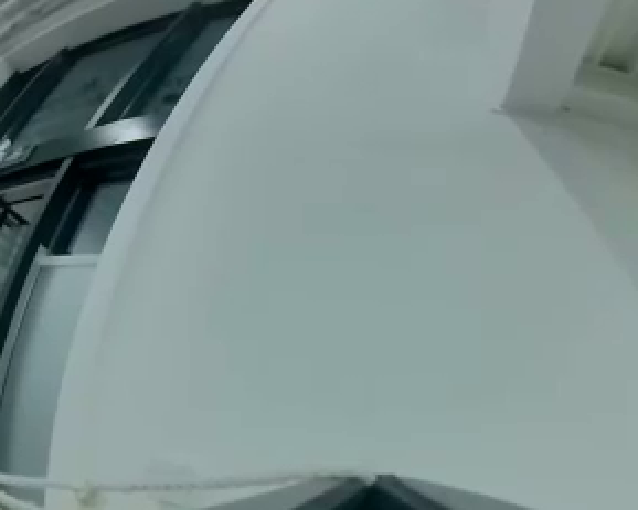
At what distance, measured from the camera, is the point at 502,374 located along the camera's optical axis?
585 millimetres

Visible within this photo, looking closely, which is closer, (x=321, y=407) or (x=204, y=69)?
(x=321, y=407)

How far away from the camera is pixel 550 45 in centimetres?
76.5

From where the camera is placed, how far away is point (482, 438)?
20.82 inches

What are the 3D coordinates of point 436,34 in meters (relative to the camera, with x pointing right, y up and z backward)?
(0.479, 1.007, -1.324)

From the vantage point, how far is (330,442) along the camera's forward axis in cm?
58.2

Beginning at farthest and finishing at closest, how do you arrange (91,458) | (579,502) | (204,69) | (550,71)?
1. (204,69)
2. (550,71)
3. (91,458)
4. (579,502)

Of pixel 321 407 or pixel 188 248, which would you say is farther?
pixel 188 248

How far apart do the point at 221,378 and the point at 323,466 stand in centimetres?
28.7

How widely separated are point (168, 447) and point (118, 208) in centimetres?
147.1

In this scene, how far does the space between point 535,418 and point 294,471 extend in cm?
50.1

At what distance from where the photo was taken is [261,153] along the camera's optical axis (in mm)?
1029

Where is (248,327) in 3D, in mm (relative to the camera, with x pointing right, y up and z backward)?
(-161, -160, -739)

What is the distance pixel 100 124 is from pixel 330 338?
2167 millimetres

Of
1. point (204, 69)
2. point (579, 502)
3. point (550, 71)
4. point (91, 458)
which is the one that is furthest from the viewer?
point (204, 69)

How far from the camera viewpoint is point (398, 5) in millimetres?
1539

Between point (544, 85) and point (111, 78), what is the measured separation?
3.317 metres

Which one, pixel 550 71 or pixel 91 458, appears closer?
pixel 91 458

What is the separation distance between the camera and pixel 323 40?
4.533 feet

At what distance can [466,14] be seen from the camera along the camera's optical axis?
56.64 inches

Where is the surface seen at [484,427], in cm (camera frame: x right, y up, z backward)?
(31.8, -33.4, -53.8)

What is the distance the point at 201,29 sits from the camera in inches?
117.10

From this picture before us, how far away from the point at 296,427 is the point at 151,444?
0.342 metres
